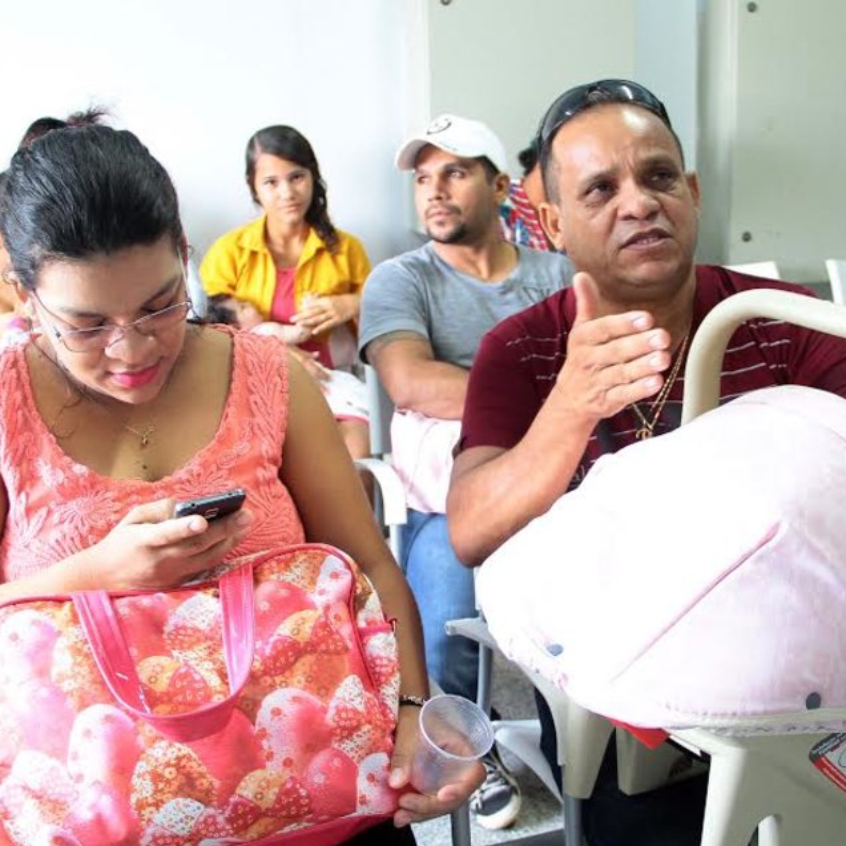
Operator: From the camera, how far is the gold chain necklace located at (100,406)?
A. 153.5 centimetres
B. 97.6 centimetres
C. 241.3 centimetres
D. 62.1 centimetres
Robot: A. 153.5 centimetres
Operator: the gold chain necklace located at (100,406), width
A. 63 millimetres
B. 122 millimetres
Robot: B. 122 millimetres
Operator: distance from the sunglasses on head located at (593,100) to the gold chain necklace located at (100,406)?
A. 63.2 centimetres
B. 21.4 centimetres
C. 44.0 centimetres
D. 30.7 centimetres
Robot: A. 63.2 centimetres
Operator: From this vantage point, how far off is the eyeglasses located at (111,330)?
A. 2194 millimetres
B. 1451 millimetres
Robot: B. 1451 millimetres
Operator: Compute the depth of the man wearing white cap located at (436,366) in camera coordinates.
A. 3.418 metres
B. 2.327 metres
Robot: B. 2.327 metres
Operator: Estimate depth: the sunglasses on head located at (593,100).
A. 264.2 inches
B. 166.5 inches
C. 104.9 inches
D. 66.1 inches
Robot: D. 66.1 inches
